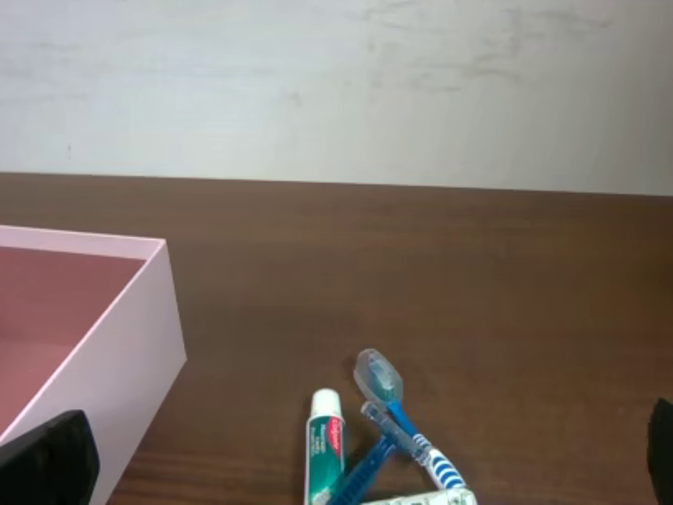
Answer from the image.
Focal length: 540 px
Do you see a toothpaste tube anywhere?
yes
